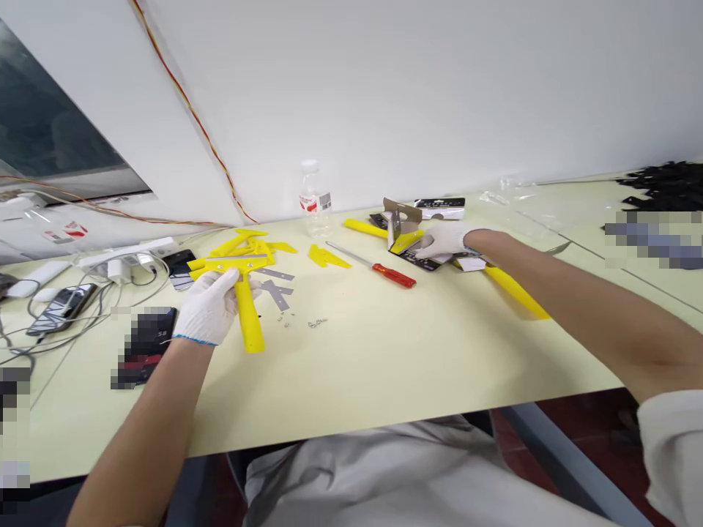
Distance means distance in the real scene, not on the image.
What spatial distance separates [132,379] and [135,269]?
0.335 m

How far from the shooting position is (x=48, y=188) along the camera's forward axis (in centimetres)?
47.1

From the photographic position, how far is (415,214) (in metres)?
0.618

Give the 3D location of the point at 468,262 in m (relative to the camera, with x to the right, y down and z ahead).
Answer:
(0.222, -0.004, 0.505)

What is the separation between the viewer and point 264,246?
53.8cm

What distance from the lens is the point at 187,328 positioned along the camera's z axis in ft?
0.831

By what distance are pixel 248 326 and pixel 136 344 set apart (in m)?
0.241

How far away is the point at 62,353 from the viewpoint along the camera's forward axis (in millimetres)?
320

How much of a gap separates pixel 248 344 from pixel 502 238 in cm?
41.8

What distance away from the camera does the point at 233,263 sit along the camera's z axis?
0.334 metres

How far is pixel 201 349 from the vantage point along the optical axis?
0.263m

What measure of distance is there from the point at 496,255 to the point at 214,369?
47.6 centimetres

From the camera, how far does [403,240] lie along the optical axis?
0.559 meters

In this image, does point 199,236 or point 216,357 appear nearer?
point 216,357

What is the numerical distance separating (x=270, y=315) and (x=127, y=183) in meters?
0.621

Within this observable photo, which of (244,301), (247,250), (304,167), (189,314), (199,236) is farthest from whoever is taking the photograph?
(199,236)

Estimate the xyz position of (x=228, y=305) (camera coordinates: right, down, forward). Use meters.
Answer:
(-0.189, 0.086, 0.331)

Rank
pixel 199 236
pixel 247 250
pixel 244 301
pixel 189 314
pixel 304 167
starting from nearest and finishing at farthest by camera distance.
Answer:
pixel 189 314, pixel 244 301, pixel 304 167, pixel 247 250, pixel 199 236

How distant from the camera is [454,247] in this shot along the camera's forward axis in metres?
0.423

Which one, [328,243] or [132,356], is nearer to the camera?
[132,356]

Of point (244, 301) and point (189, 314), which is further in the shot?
point (244, 301)

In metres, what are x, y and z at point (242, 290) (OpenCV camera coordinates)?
(-0.165, 0.054, 0.328)

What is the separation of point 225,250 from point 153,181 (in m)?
0.269
